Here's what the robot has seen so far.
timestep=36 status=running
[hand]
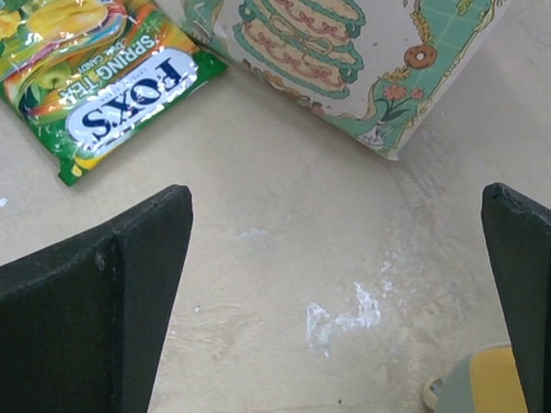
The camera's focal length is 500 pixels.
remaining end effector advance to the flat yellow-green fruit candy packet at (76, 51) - 0.184 meters.
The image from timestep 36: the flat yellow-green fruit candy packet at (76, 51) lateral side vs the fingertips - Left.
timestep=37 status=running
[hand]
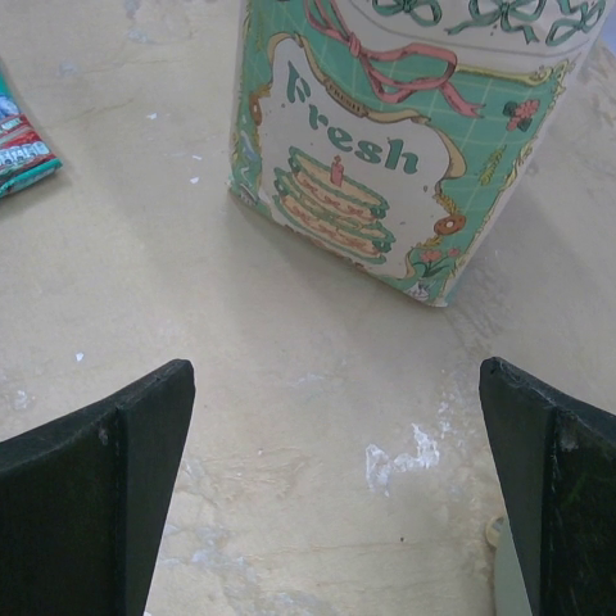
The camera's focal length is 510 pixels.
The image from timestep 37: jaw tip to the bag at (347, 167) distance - 0.181 meters.
